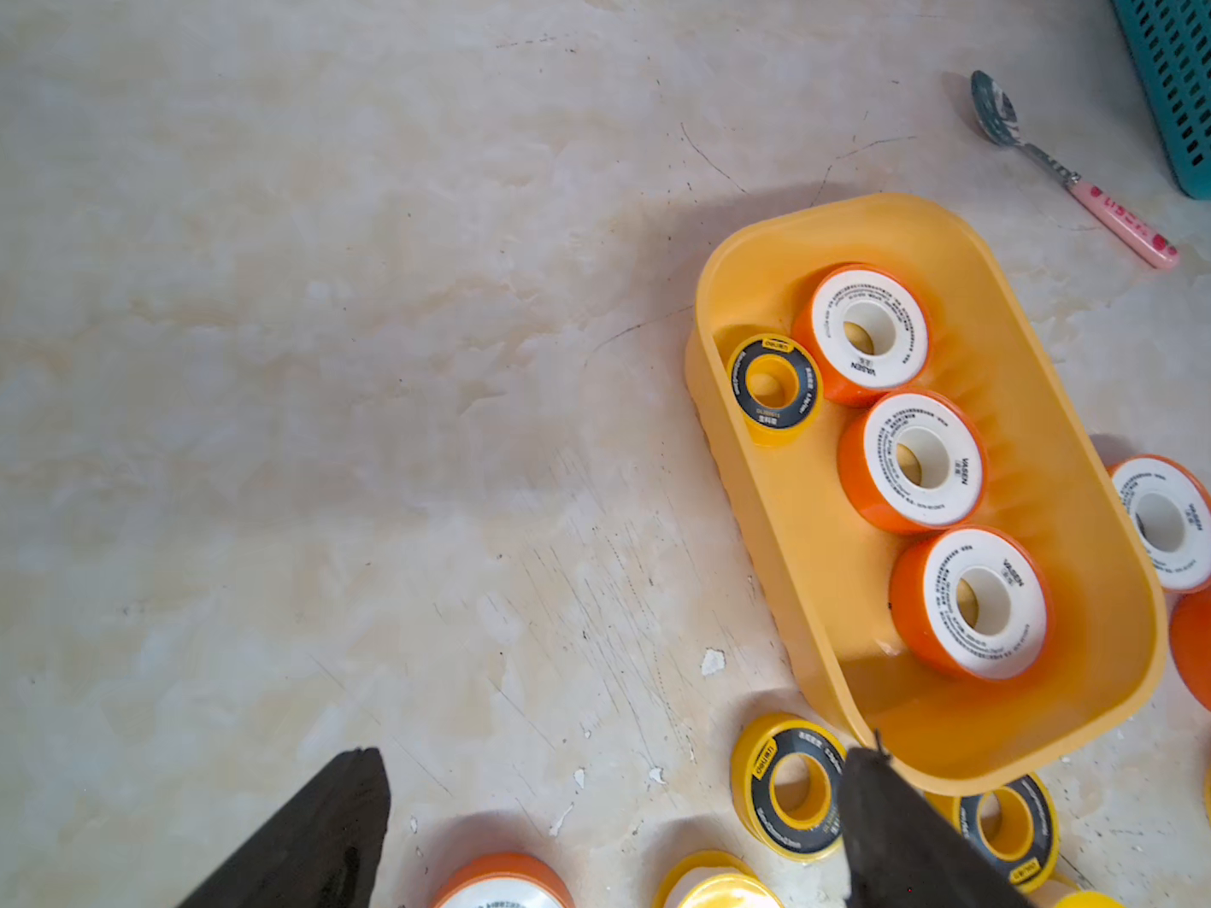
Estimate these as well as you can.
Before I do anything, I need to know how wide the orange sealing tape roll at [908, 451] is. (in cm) 7.3 centimeters or so.
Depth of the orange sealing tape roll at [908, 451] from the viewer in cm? About 31.8 centimeters.
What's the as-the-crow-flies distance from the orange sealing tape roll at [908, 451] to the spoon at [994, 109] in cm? approx 24.5 centimeters
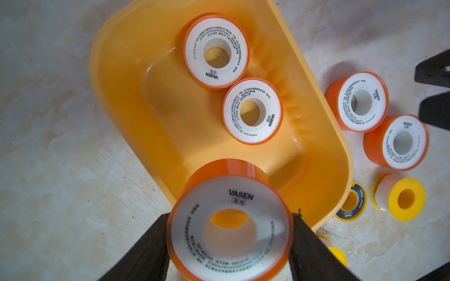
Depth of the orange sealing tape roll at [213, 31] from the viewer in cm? About 16.3 centimeters.
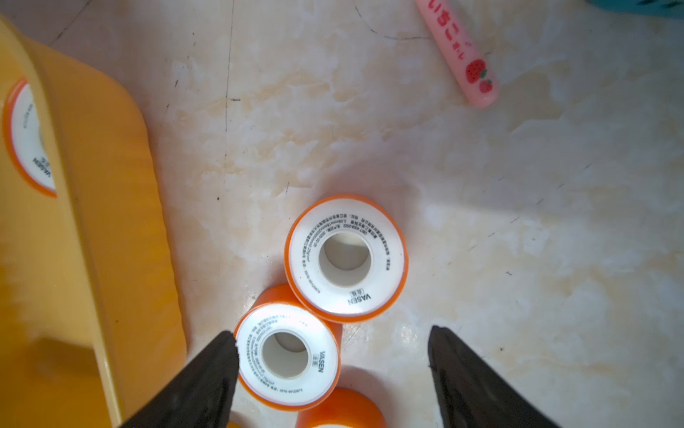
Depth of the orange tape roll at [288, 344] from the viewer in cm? About 17.7 centimeters.
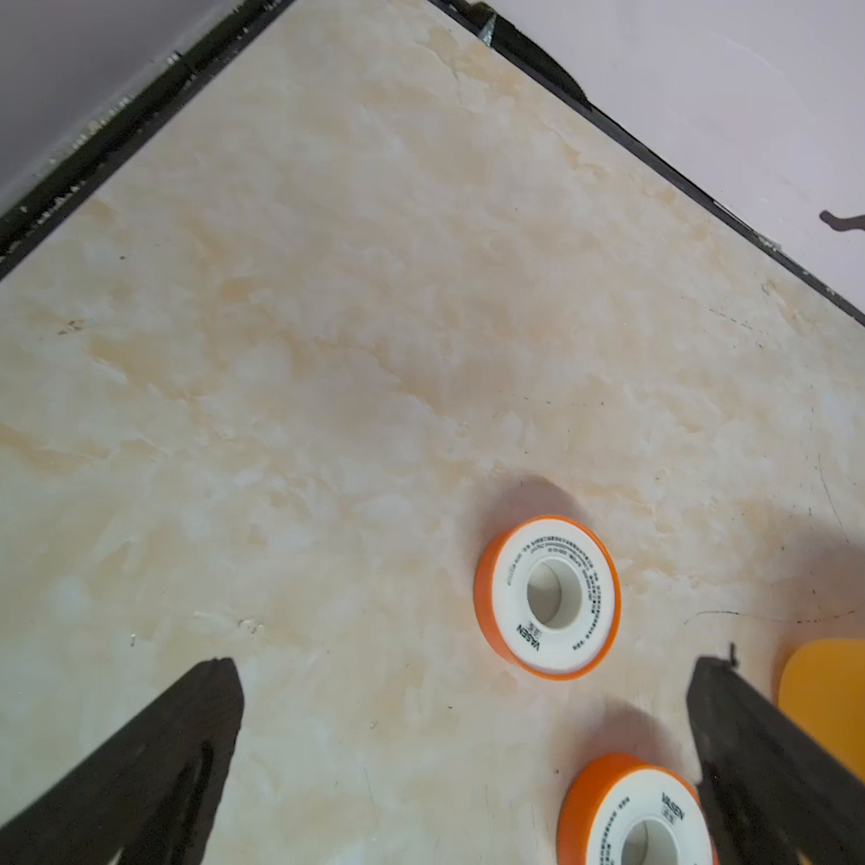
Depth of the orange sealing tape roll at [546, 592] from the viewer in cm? About 26.1 centimeters.
